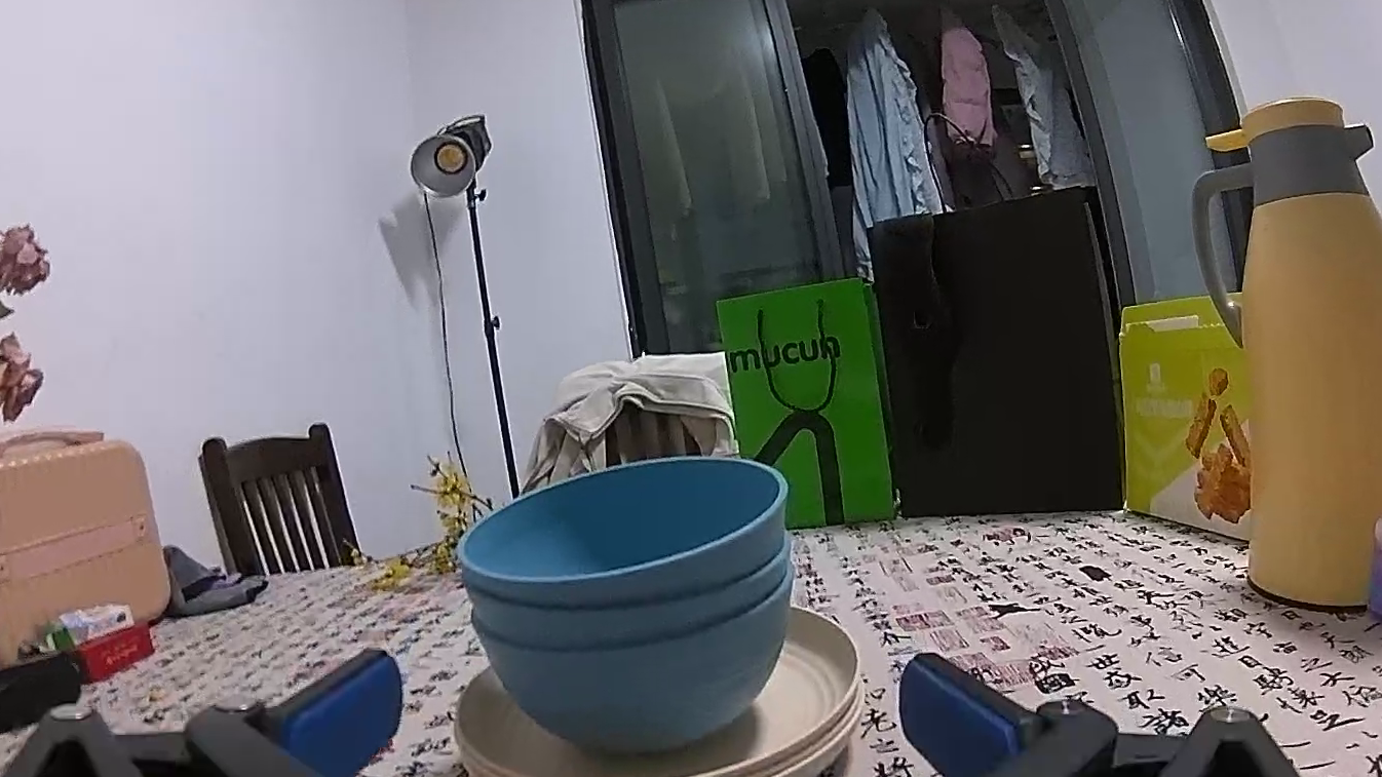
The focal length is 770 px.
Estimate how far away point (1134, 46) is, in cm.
210.9
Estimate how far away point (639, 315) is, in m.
2.407
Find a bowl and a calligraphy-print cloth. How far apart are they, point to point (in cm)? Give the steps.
Bowl: pixel (670, 694), depth ~ 30.1 cm
Calligraphy-print cloth: pixel (1133, 615), depth ~ 42.5 cm
Difference in the image plane ~ 30.8 cm
Depth difference = 42.5 - 30.1 = 12.4 cm
Distance = sqrt(difference in the image plane**2 + depth difference**2) = sqrt(30.8**2 + 12.4**2) = 33.2 cm
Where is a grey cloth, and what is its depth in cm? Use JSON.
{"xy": [197, 587], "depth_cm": 91.9}
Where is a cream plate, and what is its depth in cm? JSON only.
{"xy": [813, 685], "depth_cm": 38.1}
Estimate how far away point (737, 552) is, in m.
0.296
